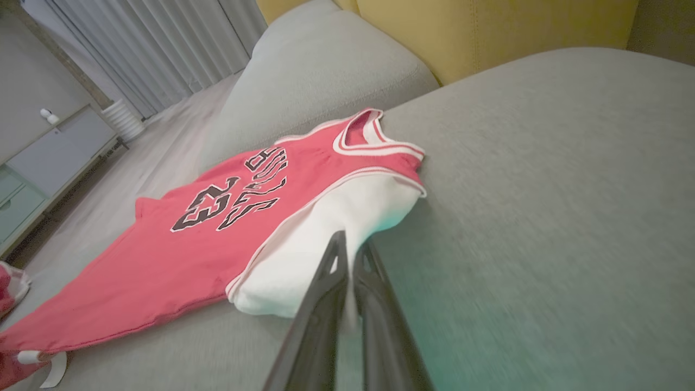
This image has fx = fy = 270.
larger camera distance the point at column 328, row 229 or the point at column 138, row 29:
the point at column 138, row 29
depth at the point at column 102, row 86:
2.831 m
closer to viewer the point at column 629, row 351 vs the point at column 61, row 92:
the point at column 629, row 351
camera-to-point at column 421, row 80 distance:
0.523 m
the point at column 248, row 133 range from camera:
0.570 m
